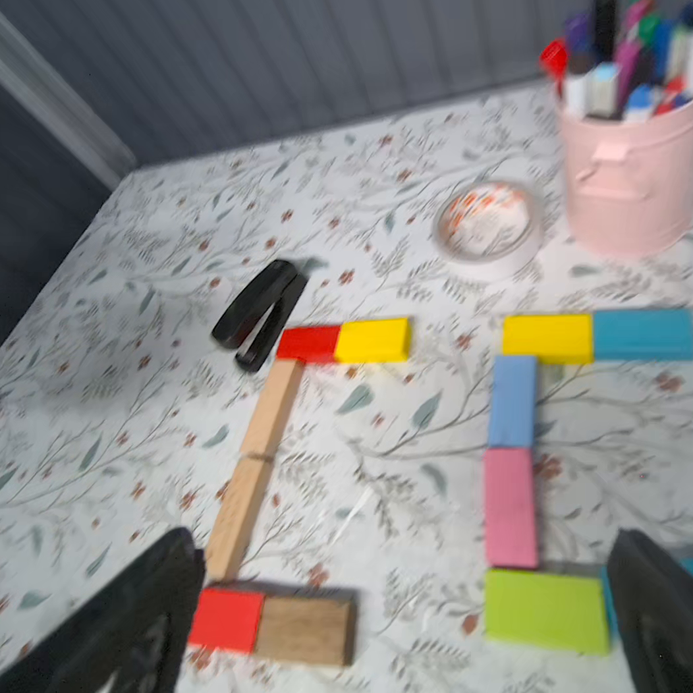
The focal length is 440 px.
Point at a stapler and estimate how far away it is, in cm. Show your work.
Position in the image: (262, 313)
Opposite edges: (235, 350), (295, 264)
Span in pixels = sqrt((295 - 235)^2 + (350 - 264)^2) = 105 px
Actual span ≈ 9.3 cm
Depth = focal length * actual span / span in pixels = 440 * 9.3 / 105 = 39.0 cm
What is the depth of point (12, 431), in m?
0.471
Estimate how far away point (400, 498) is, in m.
0.302
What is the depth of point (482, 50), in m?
0.508
